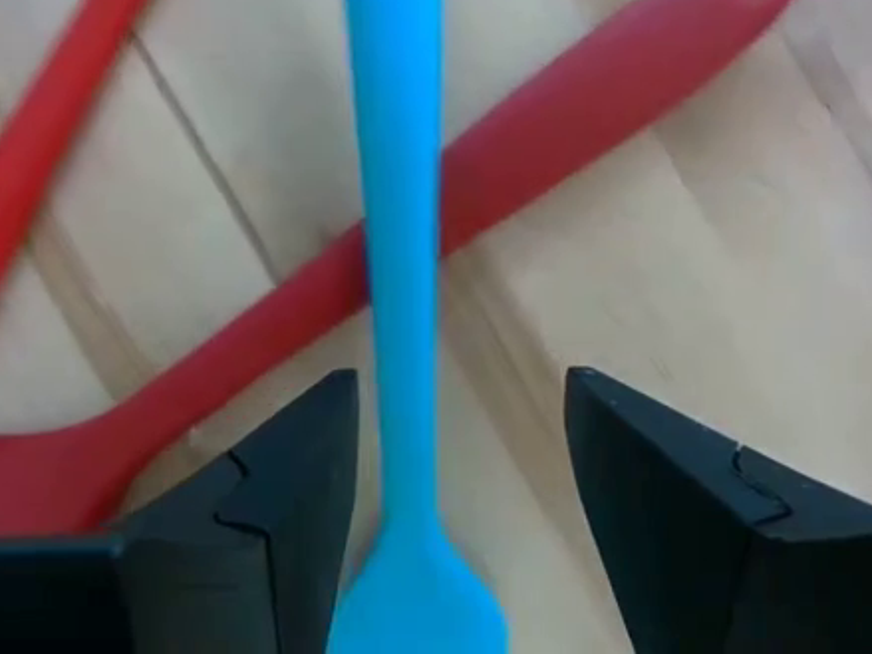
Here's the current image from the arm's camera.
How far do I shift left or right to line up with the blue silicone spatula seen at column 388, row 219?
15 millimeters to the left
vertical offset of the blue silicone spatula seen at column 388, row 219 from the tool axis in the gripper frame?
28 millimeters up
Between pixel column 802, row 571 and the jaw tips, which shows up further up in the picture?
the jaw tips
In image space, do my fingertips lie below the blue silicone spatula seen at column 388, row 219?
yes
